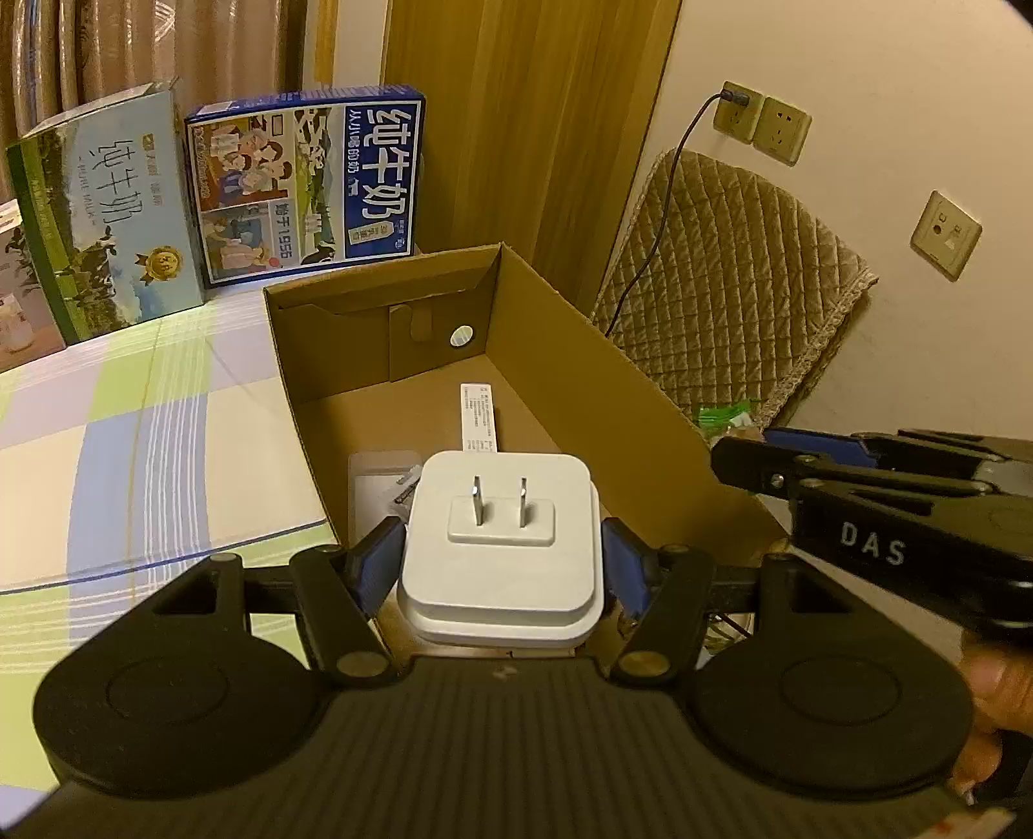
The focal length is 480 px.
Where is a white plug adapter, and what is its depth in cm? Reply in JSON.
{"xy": [500, 542], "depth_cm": 12.9}
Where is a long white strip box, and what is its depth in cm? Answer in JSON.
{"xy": [478, 419], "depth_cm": 38.3}
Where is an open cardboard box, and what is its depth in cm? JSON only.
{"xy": [582, 386], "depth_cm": 37.3}
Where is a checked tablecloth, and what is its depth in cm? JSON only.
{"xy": [128, 419], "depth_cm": 36.4}
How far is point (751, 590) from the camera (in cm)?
8.4
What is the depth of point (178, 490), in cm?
33.1
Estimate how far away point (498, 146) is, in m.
0.664
